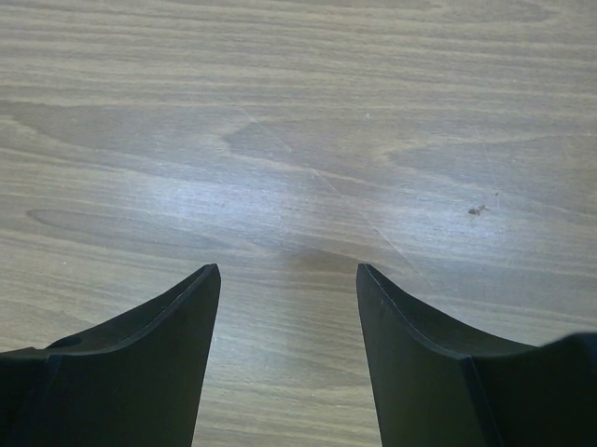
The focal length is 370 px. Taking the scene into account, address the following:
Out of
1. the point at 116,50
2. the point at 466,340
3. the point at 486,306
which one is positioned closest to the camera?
the point at 466,340

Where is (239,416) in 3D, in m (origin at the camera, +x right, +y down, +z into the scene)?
(-0.042, 0.130, 0.246)

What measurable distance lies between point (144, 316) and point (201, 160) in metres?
0.169

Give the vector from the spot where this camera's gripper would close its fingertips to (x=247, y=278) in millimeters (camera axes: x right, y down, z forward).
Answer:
(-29, 16, 94)

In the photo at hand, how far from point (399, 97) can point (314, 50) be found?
0.062 metres

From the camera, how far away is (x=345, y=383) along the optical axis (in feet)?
0.776

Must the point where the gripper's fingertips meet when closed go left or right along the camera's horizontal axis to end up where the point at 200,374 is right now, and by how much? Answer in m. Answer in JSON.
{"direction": "left", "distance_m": 0.027}

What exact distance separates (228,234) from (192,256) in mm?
29

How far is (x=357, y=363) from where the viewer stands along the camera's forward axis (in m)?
0.235

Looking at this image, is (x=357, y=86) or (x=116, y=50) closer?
(x=357, y=86)

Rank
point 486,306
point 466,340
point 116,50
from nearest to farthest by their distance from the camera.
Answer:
1. point 466,340
2. point 486,306
3. point 116,50

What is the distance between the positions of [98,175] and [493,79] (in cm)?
26.8

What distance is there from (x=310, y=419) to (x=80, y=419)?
8.19 inches

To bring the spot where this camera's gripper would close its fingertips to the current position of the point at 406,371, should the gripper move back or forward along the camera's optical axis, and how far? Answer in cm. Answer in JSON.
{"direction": "back", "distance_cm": 7.0}

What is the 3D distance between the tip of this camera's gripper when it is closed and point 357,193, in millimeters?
102

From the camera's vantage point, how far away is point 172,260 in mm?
250

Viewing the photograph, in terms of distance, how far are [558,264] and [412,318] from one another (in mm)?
183

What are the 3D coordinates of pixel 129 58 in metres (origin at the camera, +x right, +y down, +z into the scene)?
(-0.119, -0.116, 0.251)

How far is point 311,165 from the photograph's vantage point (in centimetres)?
23.7

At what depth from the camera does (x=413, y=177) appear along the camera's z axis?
9.00 inches

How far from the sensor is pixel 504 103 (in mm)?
221

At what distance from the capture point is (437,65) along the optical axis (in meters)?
0.226

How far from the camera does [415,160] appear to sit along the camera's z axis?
0.228 metres

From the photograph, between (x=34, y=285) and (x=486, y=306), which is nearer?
(x=486, y=306)

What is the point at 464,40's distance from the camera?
0.732ft

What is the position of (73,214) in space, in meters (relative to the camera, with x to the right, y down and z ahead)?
(-0.162, -0.008, 0.259)

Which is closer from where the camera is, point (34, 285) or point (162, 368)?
point (162, 368)
